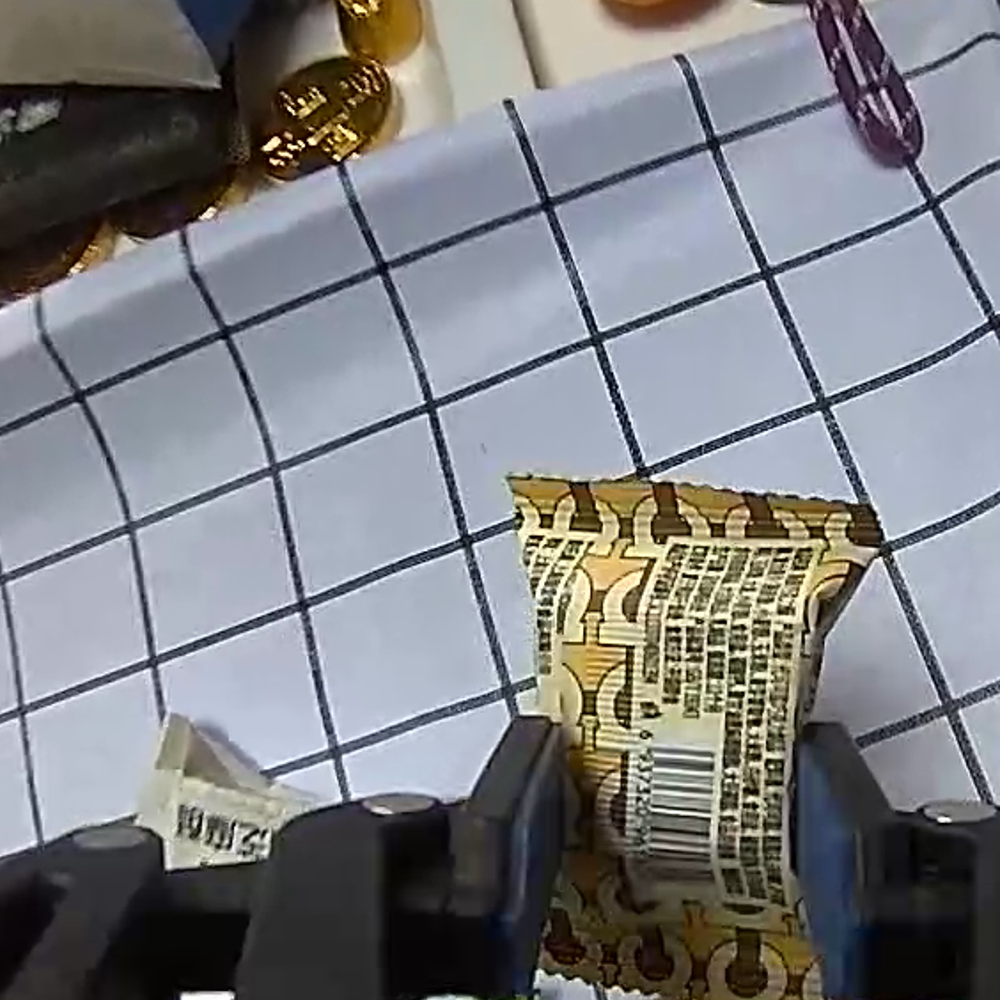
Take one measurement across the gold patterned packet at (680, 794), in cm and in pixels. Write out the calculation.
Physical size ≈ 5.8 cm
Edge pixels: (670, 994), (697, 484)
Size in pixels = sqrt((697 - 670)^2 + (994 - 484)^2) = 511 px
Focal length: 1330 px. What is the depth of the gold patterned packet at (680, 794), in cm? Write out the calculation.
Distance from the camera = focal length * physical size / size in pixels = 1330 * 5.8 / 511 = 15.1 cm
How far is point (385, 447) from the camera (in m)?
0.294
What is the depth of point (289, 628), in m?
0.281
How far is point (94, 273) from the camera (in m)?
0.288
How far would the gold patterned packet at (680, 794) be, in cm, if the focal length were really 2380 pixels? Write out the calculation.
Distance from the camera = focal length * physical size / size in pixels = 2380 * 5.8 / 511 = 27.0 cm
